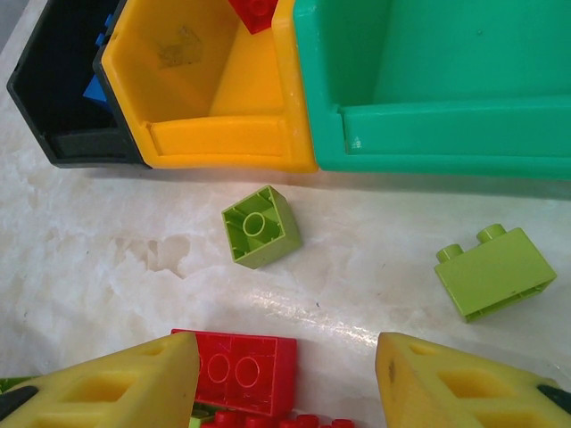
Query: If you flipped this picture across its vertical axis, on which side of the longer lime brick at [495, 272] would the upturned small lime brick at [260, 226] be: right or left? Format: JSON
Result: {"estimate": "right"}
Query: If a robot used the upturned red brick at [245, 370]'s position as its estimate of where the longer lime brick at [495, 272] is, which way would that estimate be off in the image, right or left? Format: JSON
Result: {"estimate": "left"}
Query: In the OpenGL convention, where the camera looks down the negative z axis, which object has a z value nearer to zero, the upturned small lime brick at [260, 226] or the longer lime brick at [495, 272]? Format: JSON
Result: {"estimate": "the longer lime brick"}
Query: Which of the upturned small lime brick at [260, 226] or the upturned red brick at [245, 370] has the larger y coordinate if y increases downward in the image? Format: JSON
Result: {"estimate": "the upturned red brick"}
